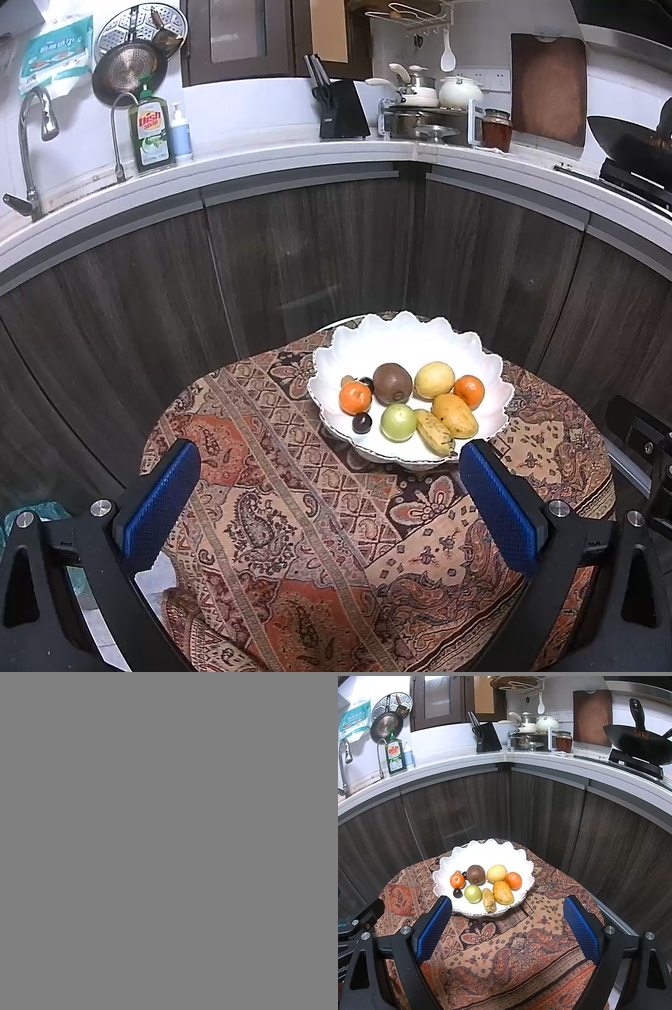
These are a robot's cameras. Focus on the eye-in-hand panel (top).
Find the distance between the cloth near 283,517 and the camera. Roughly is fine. Approximately 32 centimetres.
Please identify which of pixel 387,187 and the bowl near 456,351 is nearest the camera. The bowl near 456,351 is nearer the lens.
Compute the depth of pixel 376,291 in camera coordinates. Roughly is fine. Around 74 centimetres.
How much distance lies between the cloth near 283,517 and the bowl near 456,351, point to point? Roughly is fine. Approximately 36 centimetres.
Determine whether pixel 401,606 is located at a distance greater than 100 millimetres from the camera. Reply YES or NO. YES
